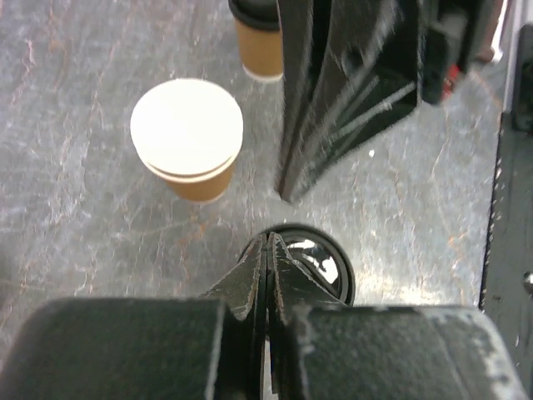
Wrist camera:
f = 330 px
Question: 4 cm of clearance, enough for the lid seen at <186, 124>?
(A) Yes
(B) No
Answer: (B)

Question: So how far away from us is the lid seen at <186, 124> in this picture?
(A) 26 cm
(B) 53 cm
Answer: (A)

